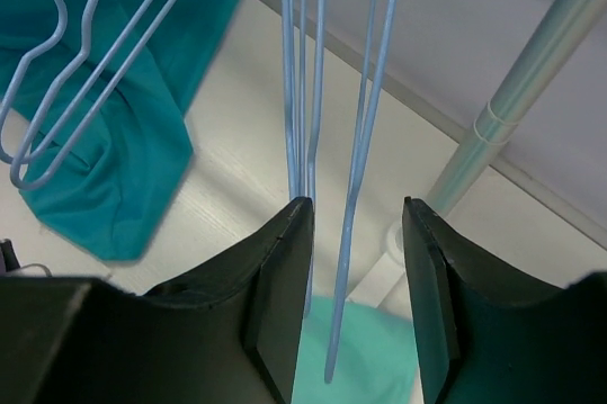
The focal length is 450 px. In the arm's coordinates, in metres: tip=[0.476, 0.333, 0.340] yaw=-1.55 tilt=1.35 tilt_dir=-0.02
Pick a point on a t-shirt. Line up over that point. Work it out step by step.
T-shirt: pixel (360, 361)
Spot straight below the gripper: (303, 320)
Offset right in the image ≈ 0.053 m
Offset up in the image ≈ -0.037 m
Image right, in the arm's axes = (cos(yaw), sin(yaw)) = (cos(-1.55), sin(-1.55)) = (0.021, -1.000)
Image up, in the arm's axes = (-sin(yaw), cos(yaw)) = (1.000, 0.021)
Move = offset right × image right + offset up × image up = 0.053 × (0.021, -1.000) + (-0.037) × (1.000, 0.021) = (-0.036, -0.054) m
Goal = tip + move = (0.476, 0.333) + (-0.036, -0.054) = (0.440, 0.279) m
Length of the move = √((-0.036)² + (-0.054)²) = 0.065 m
Lined up before moving (within 0.02 m)? 0.065 ≥ 0.02, so no
